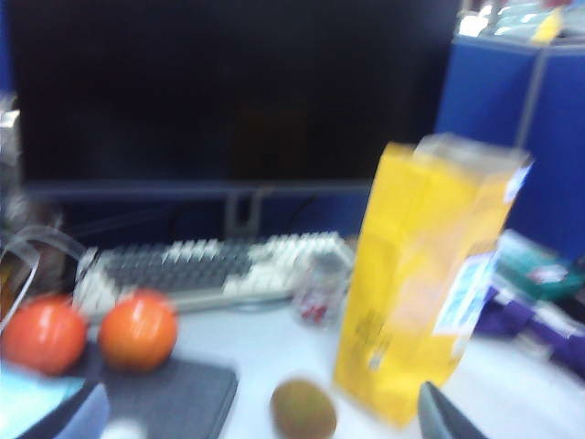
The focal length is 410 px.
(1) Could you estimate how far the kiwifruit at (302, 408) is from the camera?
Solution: Approx. 39.4 cm.
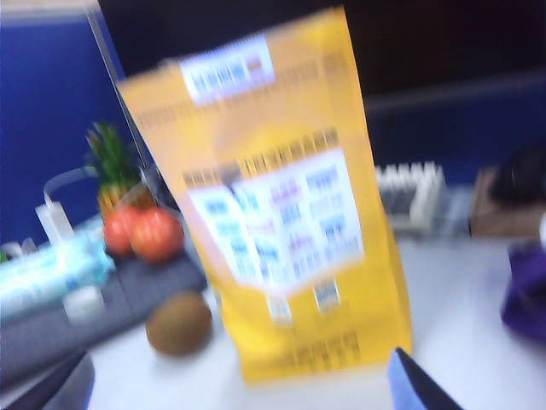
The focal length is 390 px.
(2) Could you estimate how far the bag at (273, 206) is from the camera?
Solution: Approx. 26.7 cm.
